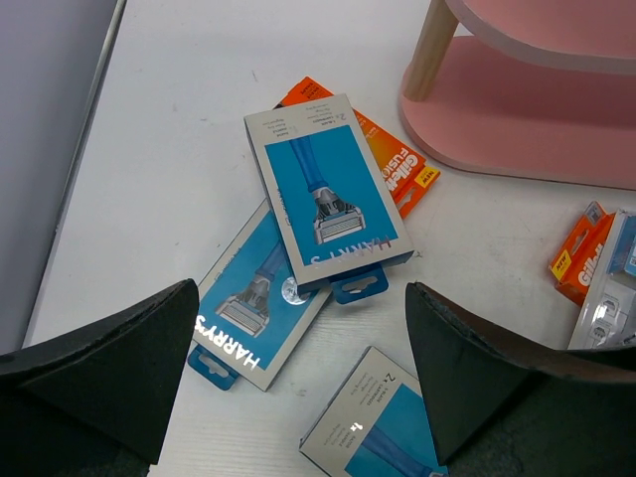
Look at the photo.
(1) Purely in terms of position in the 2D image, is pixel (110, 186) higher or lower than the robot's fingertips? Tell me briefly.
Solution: Pixel (110, 186) is higher in the 2D image.
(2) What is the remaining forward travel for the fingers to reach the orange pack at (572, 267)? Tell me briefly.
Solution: 152 millimetres along the approach axis.
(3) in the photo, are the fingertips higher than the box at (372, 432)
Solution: Yes.
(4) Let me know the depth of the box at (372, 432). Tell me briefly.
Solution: 341 millimetres, roughly.
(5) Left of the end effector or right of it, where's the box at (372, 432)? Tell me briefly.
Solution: right
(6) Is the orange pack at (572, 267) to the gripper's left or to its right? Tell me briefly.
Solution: Right, judging by the image.
